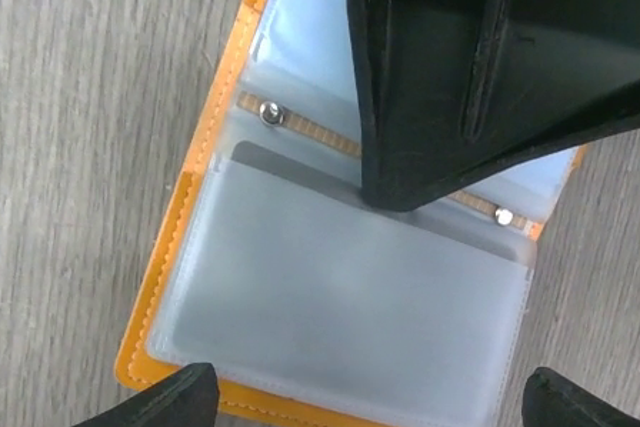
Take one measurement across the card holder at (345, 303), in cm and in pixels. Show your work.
Physical size ≈ 10.0 cm
Opposite edges: (188, 155), (533, 262)
Size in the image = √((533 − 188)² + (262 − 155)²) = 361 px
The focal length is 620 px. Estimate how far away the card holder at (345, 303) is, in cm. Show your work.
Depth = focal length × physical size ÷ size in the image = 620 × 10.0 ÷ 361 = 17.2 cm
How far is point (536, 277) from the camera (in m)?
0.196
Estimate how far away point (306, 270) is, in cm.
15.8
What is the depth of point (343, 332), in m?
0.165
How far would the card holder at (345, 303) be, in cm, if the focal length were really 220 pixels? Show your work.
Depth = focal length × physical size ÷ size in the image = 220 × 10.0 ÷ 361 = 6.1 cm
